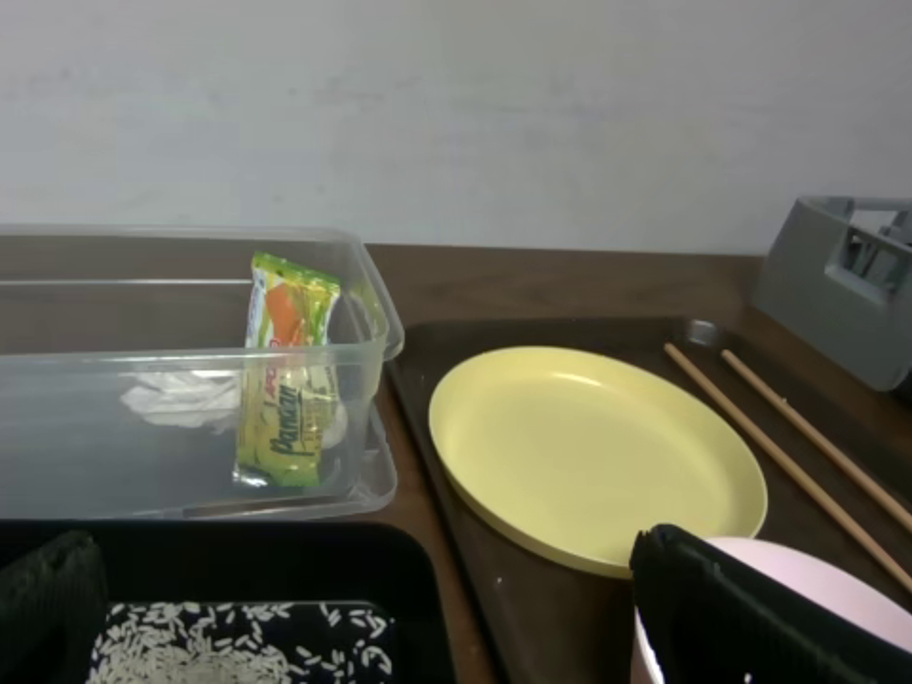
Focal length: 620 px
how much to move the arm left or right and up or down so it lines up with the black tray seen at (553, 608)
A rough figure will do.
That's 8 cm right and 16 cm down.

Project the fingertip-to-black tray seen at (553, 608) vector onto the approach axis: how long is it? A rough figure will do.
12 cm forward.

